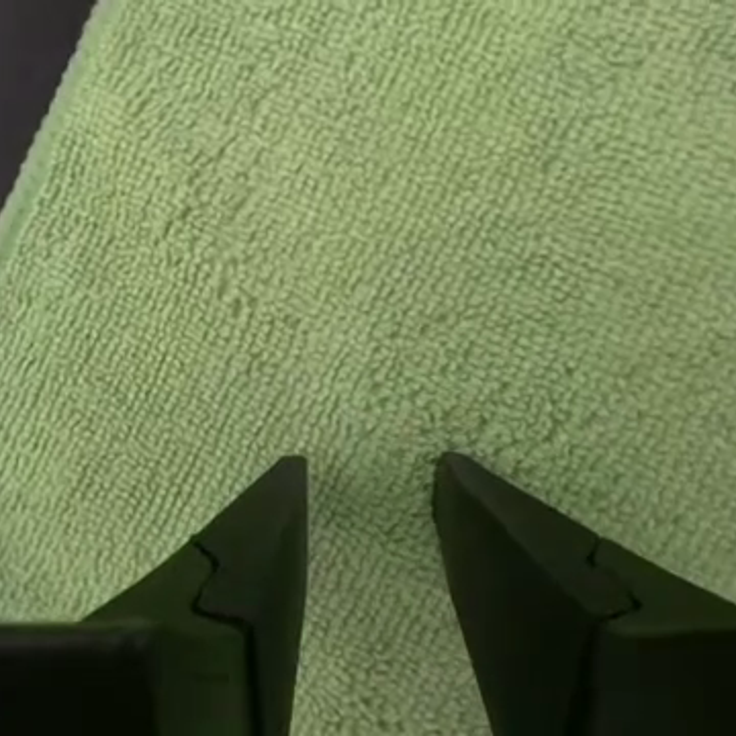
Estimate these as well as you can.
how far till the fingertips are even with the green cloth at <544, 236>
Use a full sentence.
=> In the pointing direction, the distance still to close between the jaws and the green cloth at <544, 236> is 0.8 centimeters.
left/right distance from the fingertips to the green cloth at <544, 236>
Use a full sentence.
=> Laterally, the green cloth at <544, 236> lies away from the gripper tips by 2.5 centimeters to the right.
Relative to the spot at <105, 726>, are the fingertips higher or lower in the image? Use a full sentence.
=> The fingertips are higher in the image.
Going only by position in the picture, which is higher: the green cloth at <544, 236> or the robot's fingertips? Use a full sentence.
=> The green cloth at <544, 236> is higher in the picture.
